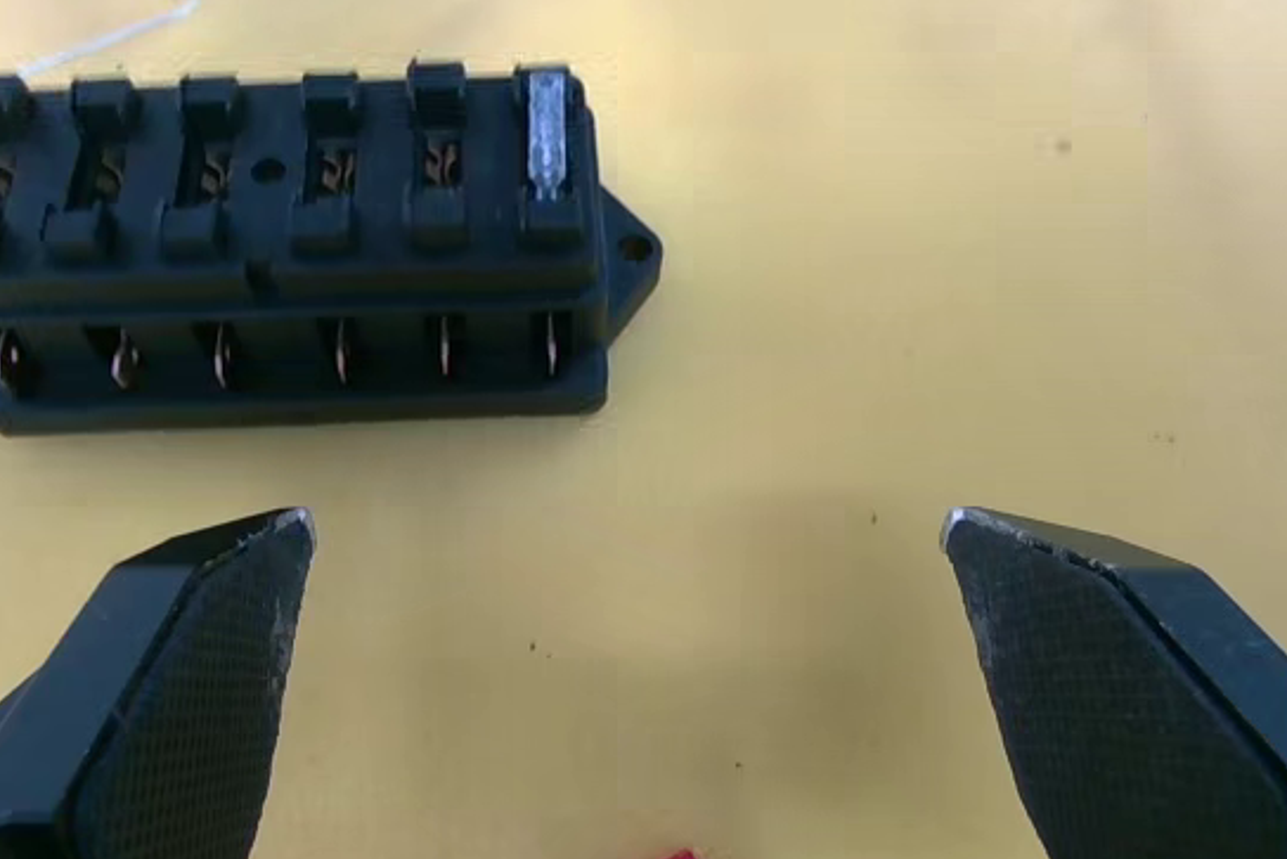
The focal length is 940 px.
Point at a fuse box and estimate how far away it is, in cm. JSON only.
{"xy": [270, 256], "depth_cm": 11.7}
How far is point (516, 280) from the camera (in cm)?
11.9
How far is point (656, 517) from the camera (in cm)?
12.8
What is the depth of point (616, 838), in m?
0.110
